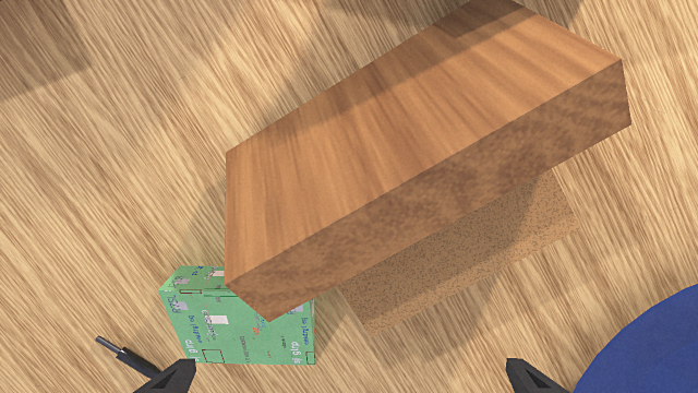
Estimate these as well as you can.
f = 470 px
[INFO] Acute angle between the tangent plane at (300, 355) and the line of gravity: 64°
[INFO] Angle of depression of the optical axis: 75°
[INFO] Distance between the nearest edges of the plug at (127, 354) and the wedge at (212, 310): 19 millimetres
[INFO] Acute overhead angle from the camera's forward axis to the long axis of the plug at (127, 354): 57°
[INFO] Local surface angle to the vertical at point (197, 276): 0°
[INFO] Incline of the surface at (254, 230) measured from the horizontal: 65°
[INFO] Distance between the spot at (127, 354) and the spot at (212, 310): 83 millimetres
